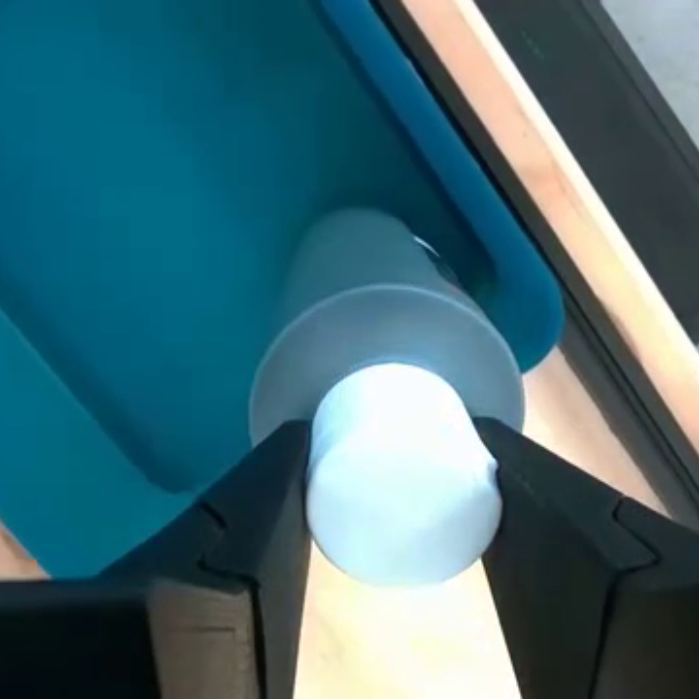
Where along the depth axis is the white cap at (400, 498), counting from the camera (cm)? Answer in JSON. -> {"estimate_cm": 8.6}
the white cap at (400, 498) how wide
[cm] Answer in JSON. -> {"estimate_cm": 2.5}
